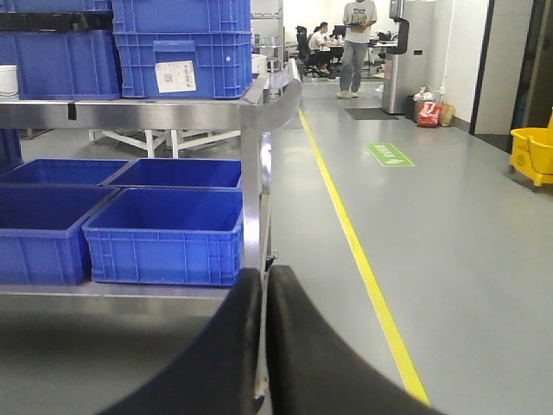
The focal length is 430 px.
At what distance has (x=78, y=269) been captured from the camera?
112.2 cm

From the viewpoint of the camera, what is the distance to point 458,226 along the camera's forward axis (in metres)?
2.362

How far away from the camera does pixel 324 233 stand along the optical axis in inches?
89.55

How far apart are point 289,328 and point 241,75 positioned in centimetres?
107.7

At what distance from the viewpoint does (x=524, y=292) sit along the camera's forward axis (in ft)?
5.848

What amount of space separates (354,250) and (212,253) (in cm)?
117.4

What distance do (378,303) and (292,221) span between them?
0.807m

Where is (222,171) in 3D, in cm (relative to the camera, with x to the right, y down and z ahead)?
(-17.2, -6.6, 157.1)

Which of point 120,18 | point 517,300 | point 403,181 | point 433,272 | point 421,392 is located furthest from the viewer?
point 403,181

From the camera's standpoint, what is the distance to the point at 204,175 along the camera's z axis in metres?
1.571

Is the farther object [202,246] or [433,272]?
[433,272]

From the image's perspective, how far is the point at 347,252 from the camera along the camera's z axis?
82.02 inches

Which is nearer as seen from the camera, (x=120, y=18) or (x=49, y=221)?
(x=120, y=18)

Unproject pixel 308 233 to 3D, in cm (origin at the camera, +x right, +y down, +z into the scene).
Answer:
(20.6, 23.6, 226.1)

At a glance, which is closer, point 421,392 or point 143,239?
point 143,239

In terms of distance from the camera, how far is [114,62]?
1.078 metres

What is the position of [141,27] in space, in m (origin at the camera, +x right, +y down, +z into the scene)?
(-0.308, -0.390, 1.029)

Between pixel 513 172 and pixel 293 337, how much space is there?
3.689 meters

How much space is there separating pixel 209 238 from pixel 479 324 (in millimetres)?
1126

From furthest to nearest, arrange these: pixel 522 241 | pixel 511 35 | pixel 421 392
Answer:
pixel 511 35 → pixel 522 241 → pixel 421 392

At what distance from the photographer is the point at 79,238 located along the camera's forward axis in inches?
43.99

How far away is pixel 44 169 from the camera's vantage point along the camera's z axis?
1553 mm

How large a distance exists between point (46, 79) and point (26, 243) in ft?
1.350
